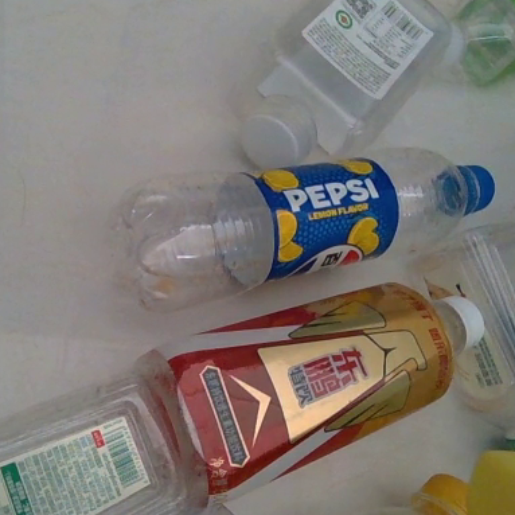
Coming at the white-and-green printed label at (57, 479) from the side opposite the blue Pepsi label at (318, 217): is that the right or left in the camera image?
left
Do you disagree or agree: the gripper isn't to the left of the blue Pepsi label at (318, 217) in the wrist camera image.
disagree
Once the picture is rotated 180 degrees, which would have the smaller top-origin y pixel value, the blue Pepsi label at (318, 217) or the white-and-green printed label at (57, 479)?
the white-and-green printed label
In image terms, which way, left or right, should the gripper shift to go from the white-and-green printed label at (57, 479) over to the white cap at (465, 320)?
right
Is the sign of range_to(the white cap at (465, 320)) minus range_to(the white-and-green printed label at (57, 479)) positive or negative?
positive
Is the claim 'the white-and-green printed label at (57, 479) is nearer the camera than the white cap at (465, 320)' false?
no
